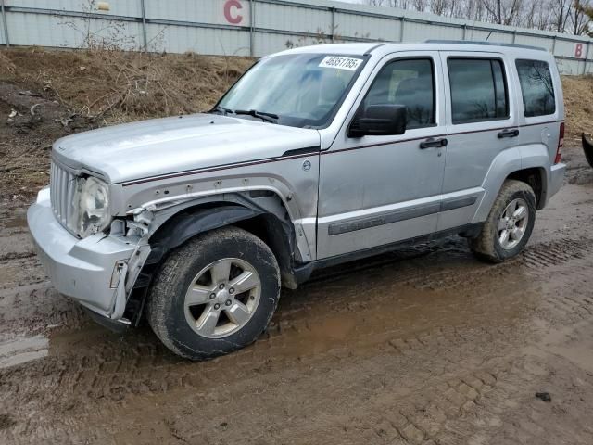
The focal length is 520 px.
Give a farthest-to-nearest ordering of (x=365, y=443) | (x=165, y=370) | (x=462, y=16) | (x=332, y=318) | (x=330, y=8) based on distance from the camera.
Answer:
(x=462, y=16)
(x=330, y=8)
(x=332, y=318)
(x=165, y=370)
(x=365, y=443)

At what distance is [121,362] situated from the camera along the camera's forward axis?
133 inches

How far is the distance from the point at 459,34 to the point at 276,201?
21.0 metres

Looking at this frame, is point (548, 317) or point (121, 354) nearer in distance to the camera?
point (121, 354)

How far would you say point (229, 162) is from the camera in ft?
10.5

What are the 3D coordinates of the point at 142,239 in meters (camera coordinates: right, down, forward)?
(-0.88, 0.10, 2.95)

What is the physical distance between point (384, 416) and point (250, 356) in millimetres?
1002

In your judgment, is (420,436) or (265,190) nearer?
(420,436)

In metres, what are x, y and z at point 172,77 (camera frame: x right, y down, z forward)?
(-3.16, -3.71, 13.31)

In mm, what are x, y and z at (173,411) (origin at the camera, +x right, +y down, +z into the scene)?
(-690, 1059, 2924)

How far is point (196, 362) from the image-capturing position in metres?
3.38

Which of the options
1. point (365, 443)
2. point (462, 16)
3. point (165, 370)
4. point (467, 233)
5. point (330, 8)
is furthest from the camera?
point (462, 16)

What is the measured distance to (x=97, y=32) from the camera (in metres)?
13.7

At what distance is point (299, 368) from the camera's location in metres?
3.37

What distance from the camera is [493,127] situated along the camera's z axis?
467cm

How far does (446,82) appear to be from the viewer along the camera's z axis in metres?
4.34

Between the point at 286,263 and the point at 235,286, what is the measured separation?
1.49 feet

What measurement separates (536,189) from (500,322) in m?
2.03

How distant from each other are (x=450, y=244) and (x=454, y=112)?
1.96m

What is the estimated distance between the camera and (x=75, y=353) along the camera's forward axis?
3463mm

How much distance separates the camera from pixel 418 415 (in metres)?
2.92

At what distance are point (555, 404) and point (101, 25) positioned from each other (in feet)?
46.5

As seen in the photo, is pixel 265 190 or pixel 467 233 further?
pixel 467 233
